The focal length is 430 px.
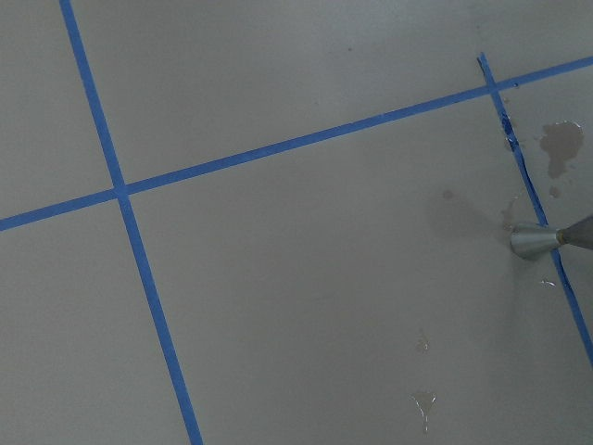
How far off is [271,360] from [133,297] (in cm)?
13.8

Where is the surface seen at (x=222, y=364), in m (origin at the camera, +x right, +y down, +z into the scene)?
(-0.068, 0.129, 0.396)

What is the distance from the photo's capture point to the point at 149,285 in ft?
1.294

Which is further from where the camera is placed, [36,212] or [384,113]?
[384,113]

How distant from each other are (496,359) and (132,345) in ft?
1.161

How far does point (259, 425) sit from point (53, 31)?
1.370 ft

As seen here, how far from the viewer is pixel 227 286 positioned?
40.5 centimetres

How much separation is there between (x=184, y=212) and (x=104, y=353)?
144 millimetres

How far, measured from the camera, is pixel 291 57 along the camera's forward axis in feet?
1.446

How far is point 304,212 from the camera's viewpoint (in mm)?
424

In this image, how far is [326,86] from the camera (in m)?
0.443

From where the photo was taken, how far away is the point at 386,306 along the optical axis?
0.426 m

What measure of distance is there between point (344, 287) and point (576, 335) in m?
0.256

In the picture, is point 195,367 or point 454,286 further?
point 454,286

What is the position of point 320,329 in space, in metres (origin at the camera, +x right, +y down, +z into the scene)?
(0.022, 0.100, 0.413)

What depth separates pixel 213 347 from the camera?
0.396 meters

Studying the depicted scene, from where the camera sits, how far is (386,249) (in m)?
0.432

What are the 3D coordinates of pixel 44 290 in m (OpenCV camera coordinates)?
(-0.224, 0.058, 0.380)

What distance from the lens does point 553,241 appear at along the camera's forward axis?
40.9 centimetres

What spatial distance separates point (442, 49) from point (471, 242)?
0.211 m
